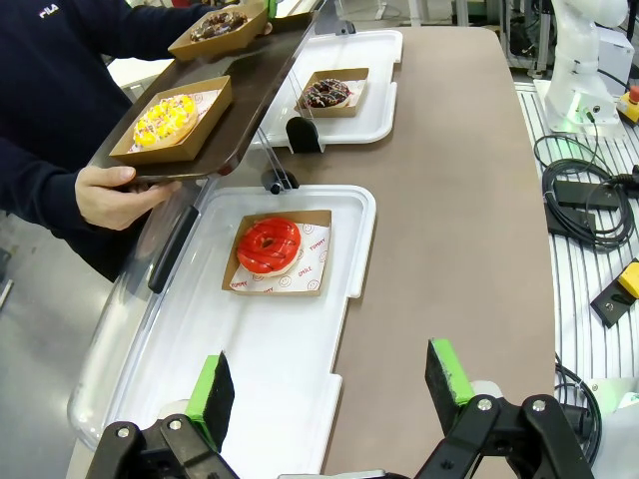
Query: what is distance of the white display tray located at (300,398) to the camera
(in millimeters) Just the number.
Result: 399
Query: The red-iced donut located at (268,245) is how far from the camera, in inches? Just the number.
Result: 19.9
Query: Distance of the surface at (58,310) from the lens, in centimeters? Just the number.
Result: 188.1
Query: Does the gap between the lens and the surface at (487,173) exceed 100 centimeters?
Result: No.
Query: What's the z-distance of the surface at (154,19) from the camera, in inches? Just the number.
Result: 21.2
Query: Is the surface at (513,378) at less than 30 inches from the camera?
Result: Yes.
